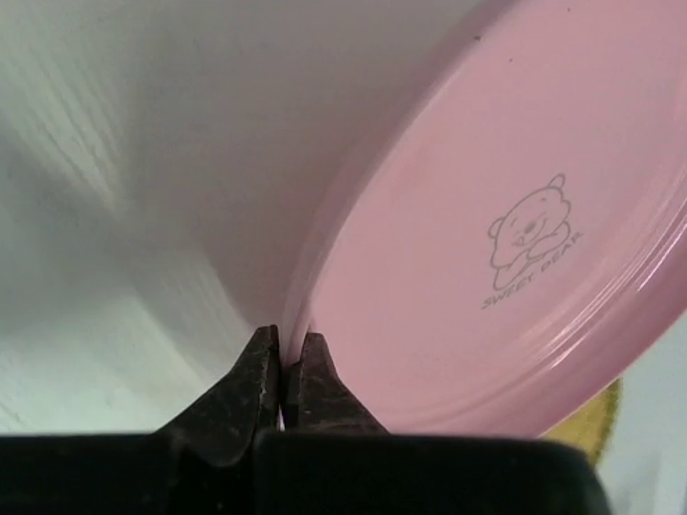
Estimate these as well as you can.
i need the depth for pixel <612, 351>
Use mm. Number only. 231
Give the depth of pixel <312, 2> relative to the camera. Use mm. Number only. 155
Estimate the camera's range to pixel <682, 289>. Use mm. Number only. 223
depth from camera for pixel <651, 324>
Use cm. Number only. 22.8
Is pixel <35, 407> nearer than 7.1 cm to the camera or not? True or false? False.
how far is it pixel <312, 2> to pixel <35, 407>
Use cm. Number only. 13.6
